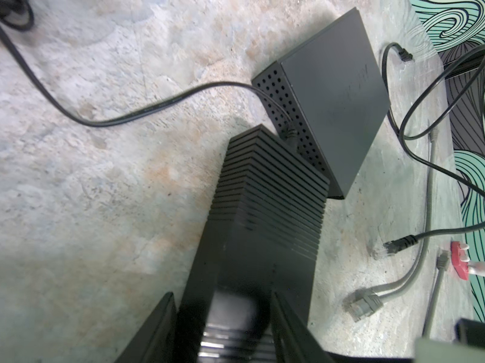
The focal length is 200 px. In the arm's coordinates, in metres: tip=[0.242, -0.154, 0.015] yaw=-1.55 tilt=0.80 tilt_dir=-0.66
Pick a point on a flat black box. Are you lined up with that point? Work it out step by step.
Flat black box: at (330, 93)
Going straight down, the gripper lands at: (221, 304)
Gap right in the picture: about 0.094 m
Gap up in the picture: about 0.122 m
Picture right, in the arm's axes = (cos(yaw), sin(yaw)) = (cos(-1.55), sin(-1.55)) = (0.021, -1.000)
Picture up, in the arm's axes = (-sin(yaw), cos(yaw)) = (1.000, 0.021)
Move = gap right * picture right + gap up * picture up = 0.094 * (0.021, -1.000) + 0.122 * (1.000, 0.021) = (0.124, -0.091) m
Goal = tip + move = (0.242, -0.154) + (0.124, -0.091) = (0.366, -0.245) m
Length of the move = sqrt(0.124^2 + (-0.091)^2) = 0.154 m
Lined up (within 0.02 m)? 0.154 >= 0.02, so no
